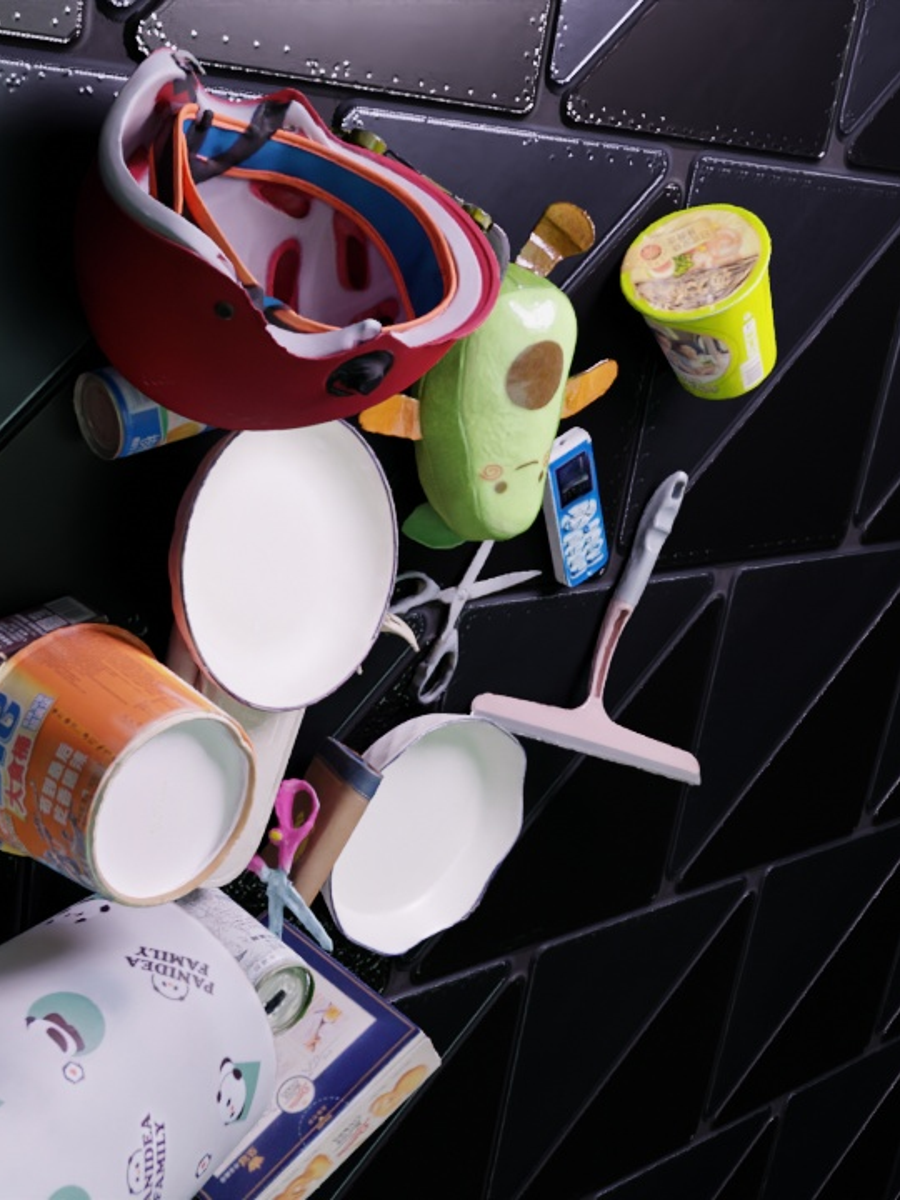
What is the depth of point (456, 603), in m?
1.16
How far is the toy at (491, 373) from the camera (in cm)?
105.8
